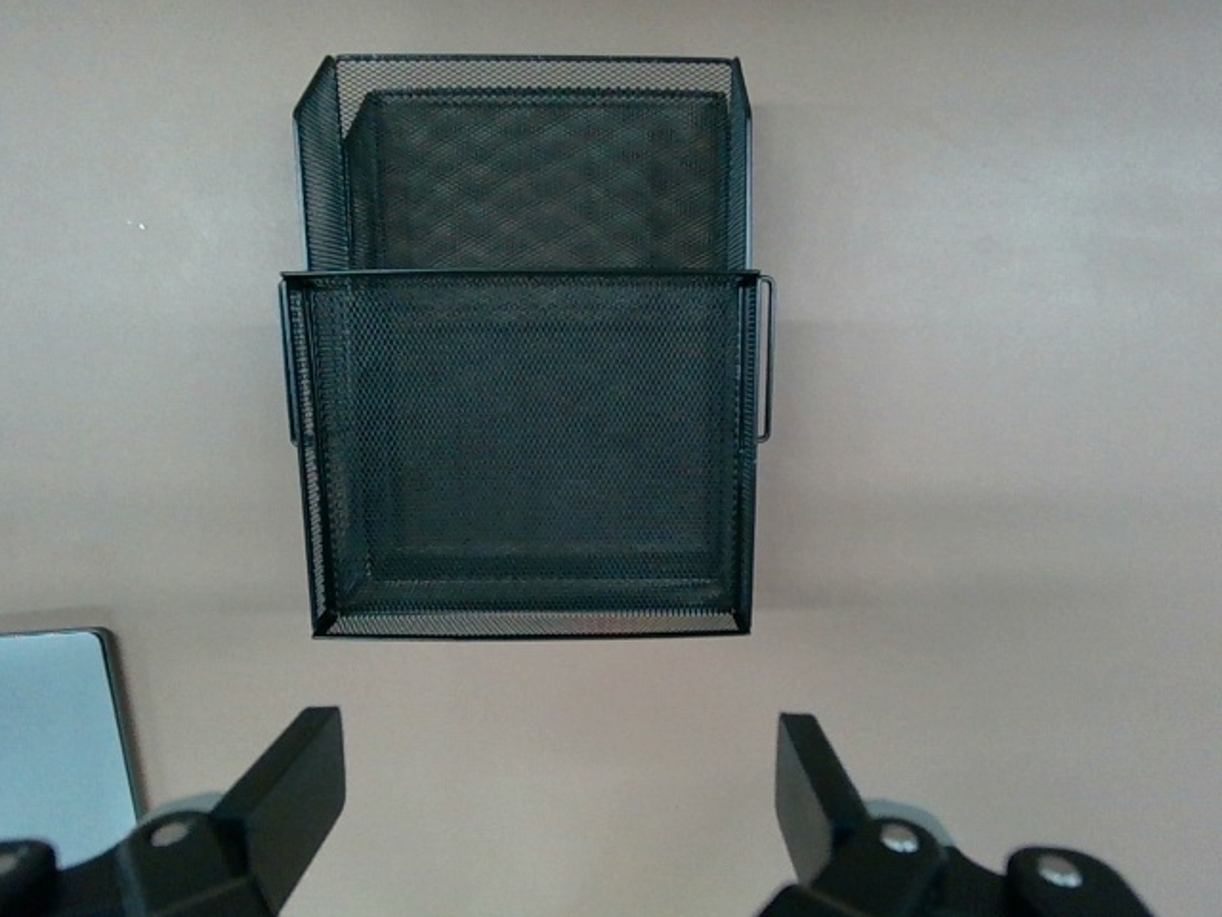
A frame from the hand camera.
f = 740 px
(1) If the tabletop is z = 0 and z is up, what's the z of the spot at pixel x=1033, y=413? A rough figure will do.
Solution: Approx. 0 inches.
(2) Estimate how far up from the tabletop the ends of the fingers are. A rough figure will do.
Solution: Approx. 15 inches.
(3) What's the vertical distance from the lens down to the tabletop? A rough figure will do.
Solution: Approx. 21 inches.
